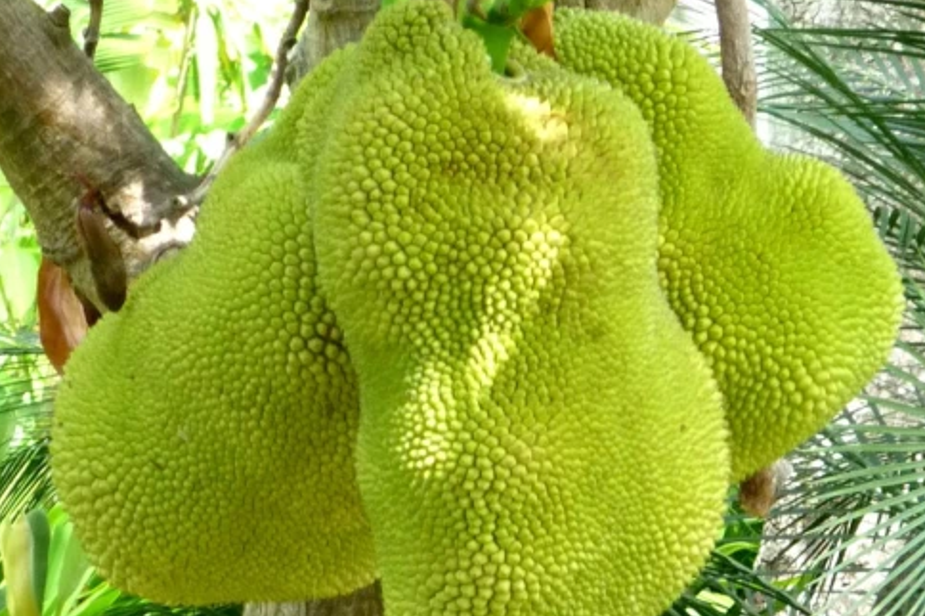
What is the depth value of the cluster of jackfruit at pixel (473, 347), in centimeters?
127
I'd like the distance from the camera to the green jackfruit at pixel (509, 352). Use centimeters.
127
